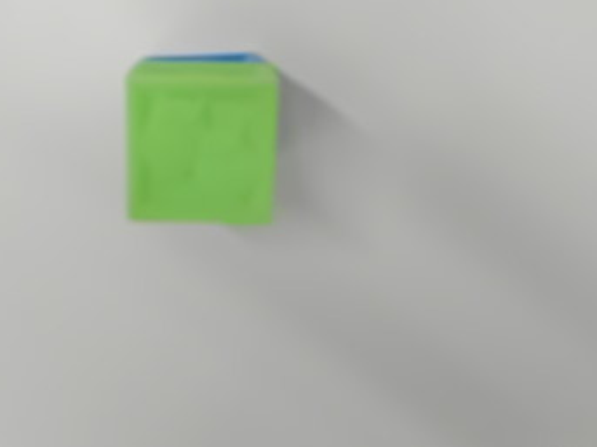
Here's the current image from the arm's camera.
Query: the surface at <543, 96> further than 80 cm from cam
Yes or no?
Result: No.
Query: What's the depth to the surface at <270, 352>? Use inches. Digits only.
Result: 18
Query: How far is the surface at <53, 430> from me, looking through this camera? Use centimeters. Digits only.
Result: 45
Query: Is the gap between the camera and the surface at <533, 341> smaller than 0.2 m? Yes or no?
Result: No.
